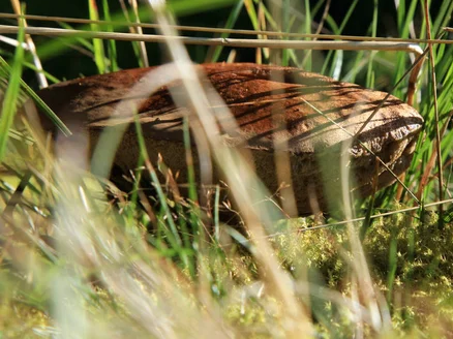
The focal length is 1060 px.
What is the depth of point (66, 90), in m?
0.395
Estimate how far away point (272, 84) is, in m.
0.393
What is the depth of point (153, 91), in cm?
38.8
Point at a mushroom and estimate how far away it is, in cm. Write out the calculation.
Position in the image: (259, 125)
Edge pixels: (41, 97), (414, 144)
Span in the image = sqrt((414 - 41)^2 + (144 - 97)^2) = 376 px
Actual span ≈ 13.5 cm
Depth = focal length * actual span / span in the image = 1060 * 13.5 / 376 = 38.1 cm
